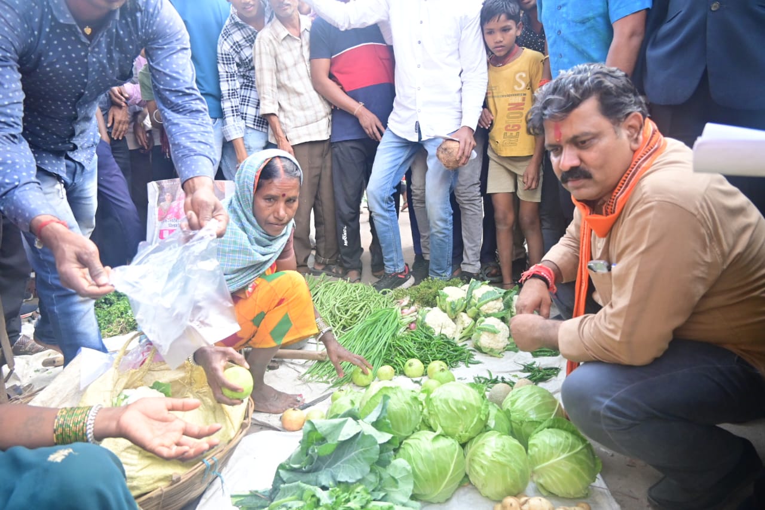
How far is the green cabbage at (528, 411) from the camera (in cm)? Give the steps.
Edge pixels: (512, 434), (558, 400)
Real span ≈ 22.3 cm
Span in the image = sqrt((558 - 512)^2 + (434 - 400)^2) = 57 px
Focal length ≈ 530 px
Depth = focal length * real span / span in the image = 530 * 22.3 / 57 = 207.4 cm
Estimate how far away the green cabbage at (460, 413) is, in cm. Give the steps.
Edge pixels: (425, 413), (488, 413)
Real span ≈ 23.9 cm
Span in the image = 488 - 425 = 63 px
Depth = focal length * real span / span in the image = 530 * 23.9 / 63 = 201.1 cm
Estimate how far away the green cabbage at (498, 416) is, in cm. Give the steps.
Edge pixels: (488, 402), (512, 435)
Real span ≈ 15.7 cm
Span in the image = sqrt((512 - 488)^2 + (435 - 402)^2) = 41 px
Depth = focal length * real span / span in the image = 530 * 15.7 / 41 = 203.0 cm
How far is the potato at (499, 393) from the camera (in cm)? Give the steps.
Edge pixels: (505, 383), (492, 402)
Real span ≈ 10.6 cm
Span in the image = sqrt((505 - 492)^2 + (402 - 383)^2) = 23 px
Depth = focal length * real span / span in the image = 530 * 10.6 / 23 = 244.3 cm
